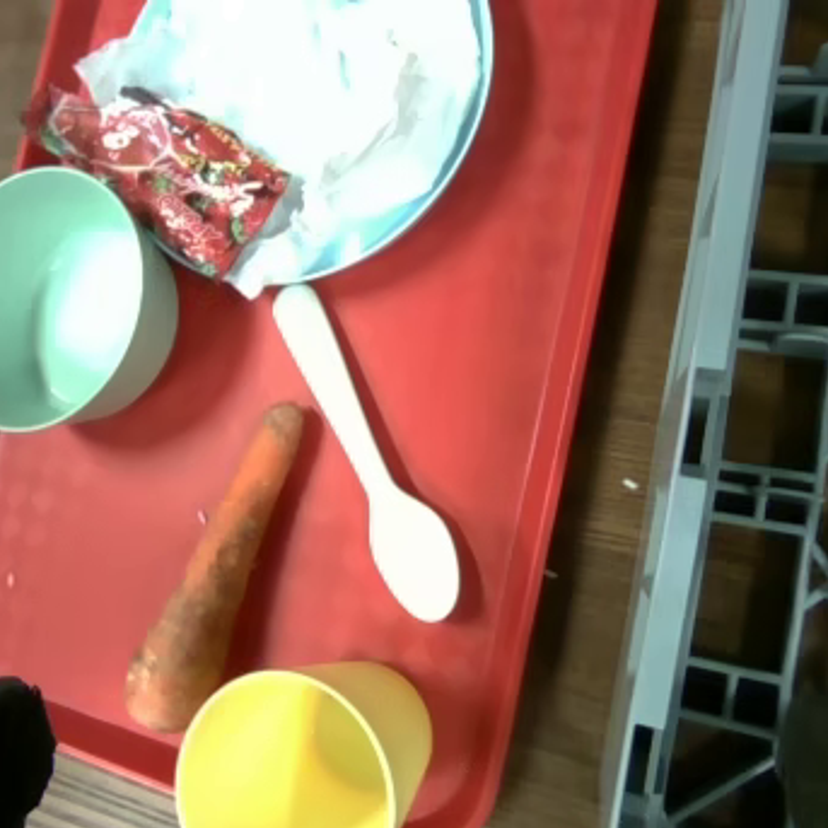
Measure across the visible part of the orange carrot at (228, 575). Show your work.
Physical span ≈ 12.8 cm
Edge pixels: (147, 726), (298, 445)
Span in the image = √((298 − 147)² + (726 − 445)²) = 319 px
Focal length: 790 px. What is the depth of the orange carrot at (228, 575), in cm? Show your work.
Distance = focal length × physical span ÷ span in the image = 790 × 12.8 ÷ 319 = 31.7 cm
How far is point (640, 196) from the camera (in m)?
0.318
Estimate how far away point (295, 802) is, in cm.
29.6
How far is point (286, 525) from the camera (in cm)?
34.5
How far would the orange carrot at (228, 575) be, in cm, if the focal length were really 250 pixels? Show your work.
Distance = focal length × physical span ÷ span in the image = 250 × 12.8 ÷ 319 = 10.0 cm
